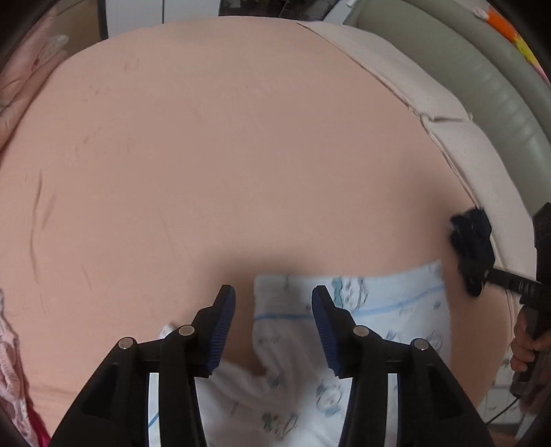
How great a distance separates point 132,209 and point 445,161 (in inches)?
25.93

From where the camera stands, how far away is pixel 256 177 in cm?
24.2

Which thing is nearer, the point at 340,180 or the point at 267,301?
the point at 267,301

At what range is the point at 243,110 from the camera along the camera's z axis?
28.3 centimetres

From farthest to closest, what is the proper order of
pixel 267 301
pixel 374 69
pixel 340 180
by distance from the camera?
pixel 374 69, pixel 340 180, pixel 267 301

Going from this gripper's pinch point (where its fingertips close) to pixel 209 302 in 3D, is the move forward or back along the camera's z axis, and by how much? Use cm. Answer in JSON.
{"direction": "forward", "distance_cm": 5.3}

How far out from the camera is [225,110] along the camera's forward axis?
0.903ft

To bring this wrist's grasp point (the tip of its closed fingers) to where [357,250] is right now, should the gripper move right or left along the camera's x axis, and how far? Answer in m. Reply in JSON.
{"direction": "right", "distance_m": 0.098}

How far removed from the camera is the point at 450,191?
0.351 meters

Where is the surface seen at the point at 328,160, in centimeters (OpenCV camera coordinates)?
(7.5, -10.1, 27.9)

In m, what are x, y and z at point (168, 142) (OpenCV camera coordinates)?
(-0.139, -0.117, 0.235)

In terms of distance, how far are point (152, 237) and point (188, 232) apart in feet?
0.133

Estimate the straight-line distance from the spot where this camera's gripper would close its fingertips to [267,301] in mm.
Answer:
71

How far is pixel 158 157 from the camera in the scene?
0.224 m

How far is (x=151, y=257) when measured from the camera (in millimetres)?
184

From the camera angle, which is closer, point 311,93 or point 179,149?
point 179,149

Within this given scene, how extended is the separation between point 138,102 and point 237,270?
32.4 cm

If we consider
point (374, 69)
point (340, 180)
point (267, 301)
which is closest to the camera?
point (267, 301)

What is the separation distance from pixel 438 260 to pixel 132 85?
25.01 inches

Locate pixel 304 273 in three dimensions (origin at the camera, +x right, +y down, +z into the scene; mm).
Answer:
(31, 43, 213)

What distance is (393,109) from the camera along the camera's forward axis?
0.415 metres

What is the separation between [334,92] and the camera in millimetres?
365

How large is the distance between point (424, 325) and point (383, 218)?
16.6cm

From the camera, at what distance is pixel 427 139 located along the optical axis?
1.348ft

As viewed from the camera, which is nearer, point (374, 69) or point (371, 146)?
point (371, 146)

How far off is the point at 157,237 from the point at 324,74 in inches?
19.44

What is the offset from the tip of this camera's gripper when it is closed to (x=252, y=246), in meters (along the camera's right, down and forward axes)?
(-0.022, -0.020, 0.081)
